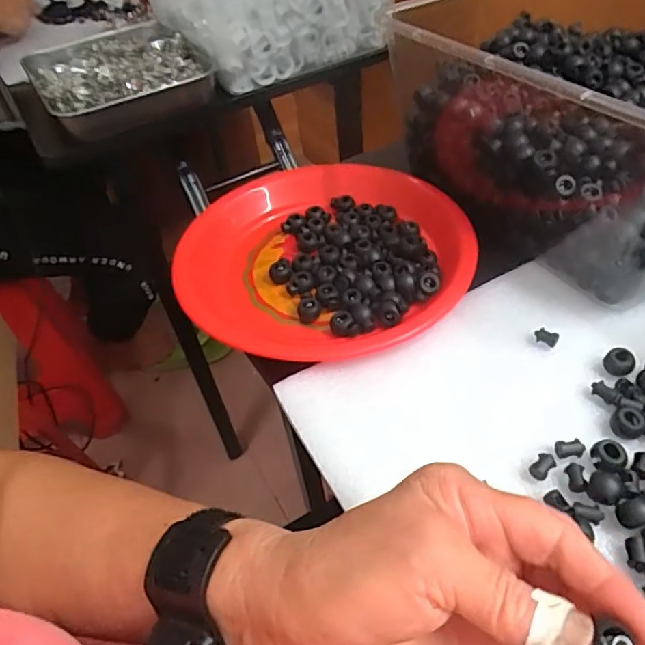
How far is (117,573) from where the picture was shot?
0.259 metres

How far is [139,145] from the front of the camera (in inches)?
26.73

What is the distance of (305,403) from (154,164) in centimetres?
55.4

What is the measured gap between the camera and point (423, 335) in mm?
367

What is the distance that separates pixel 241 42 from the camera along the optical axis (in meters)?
0.638

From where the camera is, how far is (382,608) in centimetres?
19.1

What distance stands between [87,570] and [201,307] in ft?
0.614

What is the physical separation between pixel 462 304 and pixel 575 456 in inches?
5.19

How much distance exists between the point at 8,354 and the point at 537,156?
776 millimetres

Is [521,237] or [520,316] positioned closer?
[520,316]

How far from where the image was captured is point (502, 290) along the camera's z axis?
1.302ft

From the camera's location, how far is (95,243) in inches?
35.91

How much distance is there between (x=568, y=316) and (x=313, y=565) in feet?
0.845

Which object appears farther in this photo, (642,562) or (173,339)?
(173,339)

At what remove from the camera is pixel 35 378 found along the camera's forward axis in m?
1.036

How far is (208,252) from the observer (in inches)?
17.50

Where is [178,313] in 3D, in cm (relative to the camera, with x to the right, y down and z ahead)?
(-25.2, -1.7, 96.5)

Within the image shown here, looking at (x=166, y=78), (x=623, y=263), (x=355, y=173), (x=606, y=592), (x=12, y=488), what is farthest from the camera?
(x=166, y=78)

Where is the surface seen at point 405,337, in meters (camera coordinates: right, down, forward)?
(0.055, 0.009, 0.357)

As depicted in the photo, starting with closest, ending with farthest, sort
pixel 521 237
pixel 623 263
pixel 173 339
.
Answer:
pixel 623 263 < pixel 521 237 < pixel 173 339

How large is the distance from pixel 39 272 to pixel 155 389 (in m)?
0.465

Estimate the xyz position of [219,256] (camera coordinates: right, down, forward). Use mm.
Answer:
(-84, -54, 448)

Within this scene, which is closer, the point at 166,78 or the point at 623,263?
the point at 623,263
